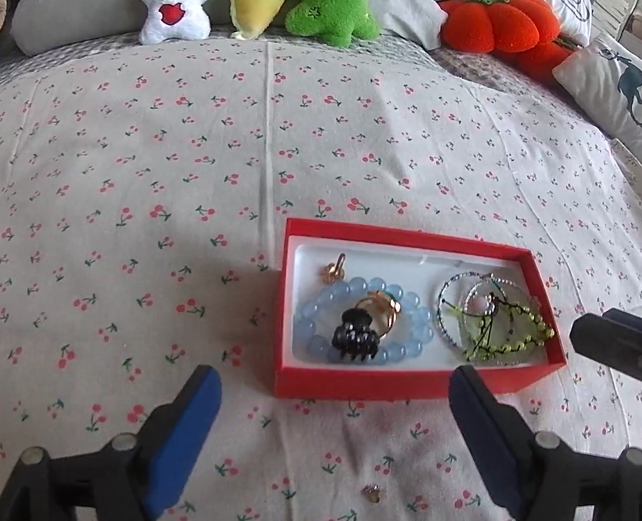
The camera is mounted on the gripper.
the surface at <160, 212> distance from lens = 24.4 centimeters
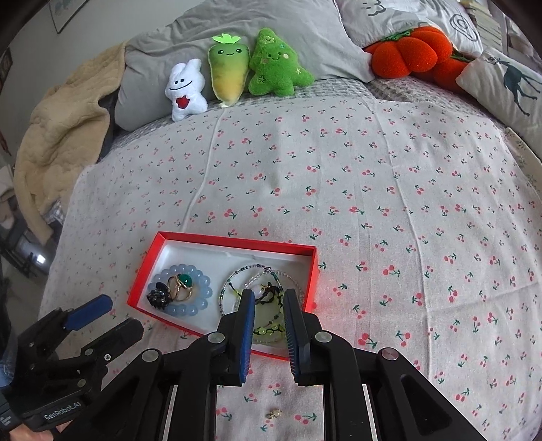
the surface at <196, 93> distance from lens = 50.3 centimeters
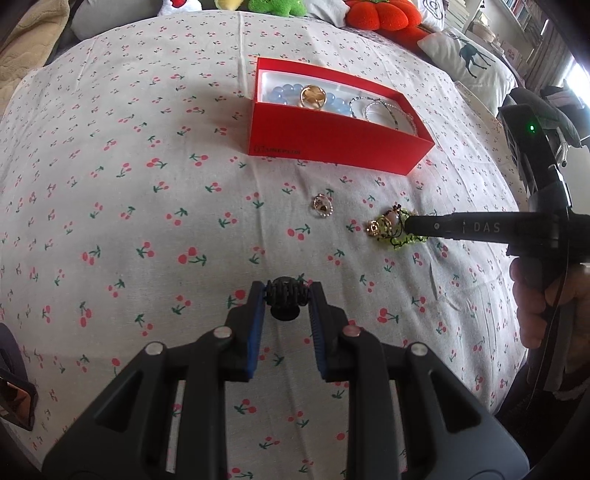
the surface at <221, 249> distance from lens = 14.3 centimeters
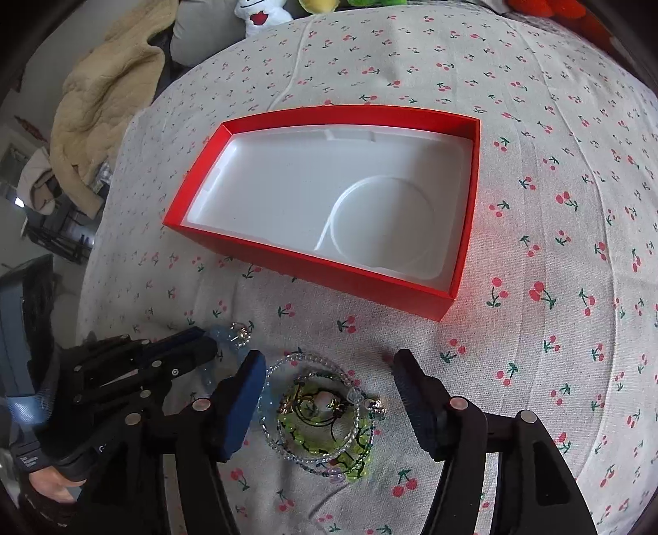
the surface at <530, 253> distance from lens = 11.0 centimeters
